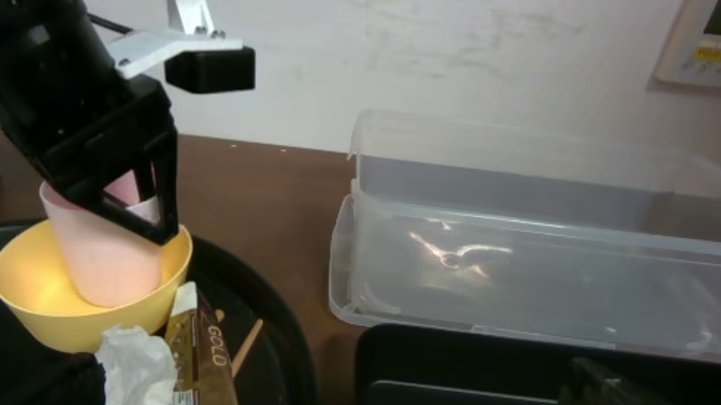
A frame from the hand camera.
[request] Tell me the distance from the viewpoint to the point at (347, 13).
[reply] 547 mm
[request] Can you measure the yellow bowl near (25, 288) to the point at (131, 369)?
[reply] 147 mm
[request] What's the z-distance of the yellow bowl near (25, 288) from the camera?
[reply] 297 mm
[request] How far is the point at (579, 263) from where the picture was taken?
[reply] 318 mm
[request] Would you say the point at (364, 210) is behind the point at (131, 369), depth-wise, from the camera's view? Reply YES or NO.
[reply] YES
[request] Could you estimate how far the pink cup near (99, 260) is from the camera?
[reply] 283 mm
